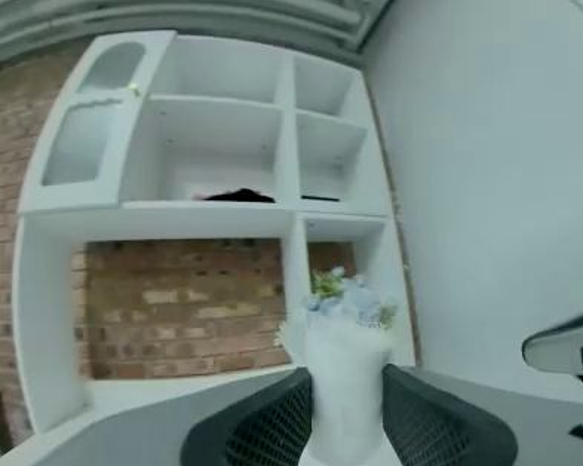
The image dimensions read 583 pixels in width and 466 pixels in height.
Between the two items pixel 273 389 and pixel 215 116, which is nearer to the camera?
pixel 273 389

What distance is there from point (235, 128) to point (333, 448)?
766mm

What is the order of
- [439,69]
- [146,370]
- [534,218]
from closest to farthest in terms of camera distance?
[534,218], [146,370], [439,69]

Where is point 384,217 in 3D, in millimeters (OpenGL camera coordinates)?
(263, 48, -600)

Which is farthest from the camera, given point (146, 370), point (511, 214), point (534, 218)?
point (146, 370)

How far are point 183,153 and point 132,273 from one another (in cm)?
42.8

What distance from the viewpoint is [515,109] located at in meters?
0.444

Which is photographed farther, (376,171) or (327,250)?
(327,250)

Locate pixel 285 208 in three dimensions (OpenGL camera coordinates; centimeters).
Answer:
(-1.4, 5.7, -53.0)

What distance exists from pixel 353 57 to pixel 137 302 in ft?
5.976

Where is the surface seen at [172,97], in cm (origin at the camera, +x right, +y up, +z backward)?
(-32.8, 36.4, -55.1)

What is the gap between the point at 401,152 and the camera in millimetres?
986

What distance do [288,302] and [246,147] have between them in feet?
1.768

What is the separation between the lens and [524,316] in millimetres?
406

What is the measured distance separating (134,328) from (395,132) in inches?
53.85

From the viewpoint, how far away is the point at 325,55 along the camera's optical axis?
125.2 cm

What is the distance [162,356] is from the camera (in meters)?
0.622

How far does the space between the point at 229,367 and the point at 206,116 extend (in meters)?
0.762

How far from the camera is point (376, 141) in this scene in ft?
2.231

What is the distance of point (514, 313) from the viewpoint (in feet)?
1.442

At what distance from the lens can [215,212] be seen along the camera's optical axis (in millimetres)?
517

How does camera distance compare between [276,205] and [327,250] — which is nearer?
[276,205]

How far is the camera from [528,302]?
0.401 metres
